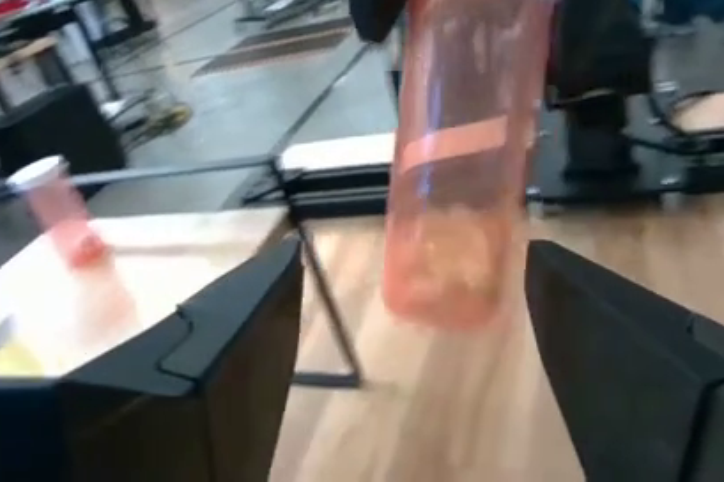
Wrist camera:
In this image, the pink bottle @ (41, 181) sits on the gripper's left.
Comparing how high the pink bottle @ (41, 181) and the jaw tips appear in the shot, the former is higher.
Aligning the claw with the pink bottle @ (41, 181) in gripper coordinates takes 19.7 cm to the left and 6.1 cm down.
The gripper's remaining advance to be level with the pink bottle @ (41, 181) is 20.0 cm.
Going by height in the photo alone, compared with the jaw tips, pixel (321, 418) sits lower.
